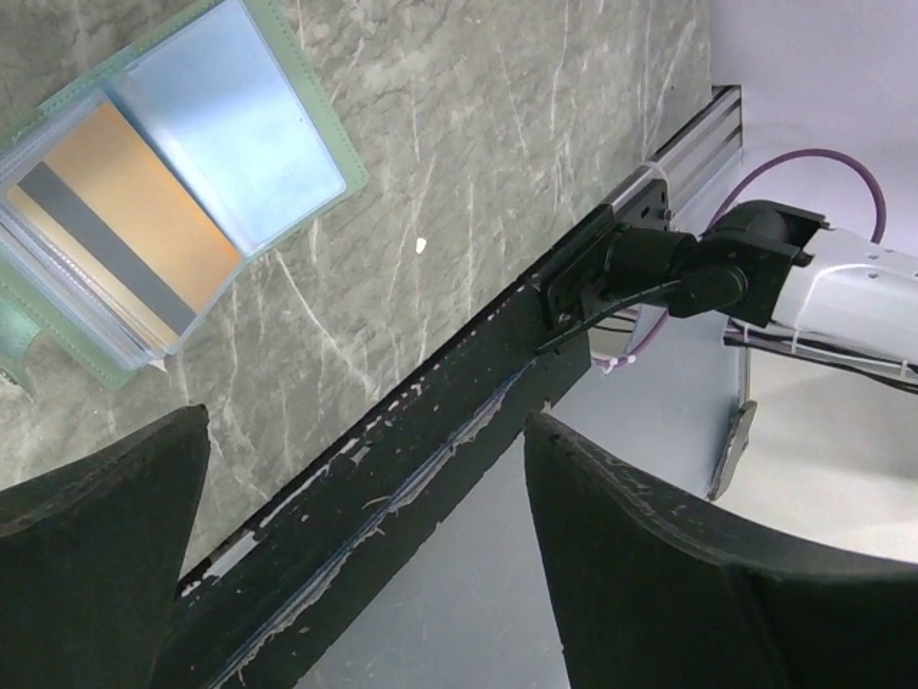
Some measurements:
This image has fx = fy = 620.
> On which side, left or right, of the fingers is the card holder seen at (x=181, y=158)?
Left
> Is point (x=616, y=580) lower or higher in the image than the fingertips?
Lower
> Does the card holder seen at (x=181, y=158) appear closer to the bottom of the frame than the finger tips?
No
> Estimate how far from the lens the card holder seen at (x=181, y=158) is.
0.260 m
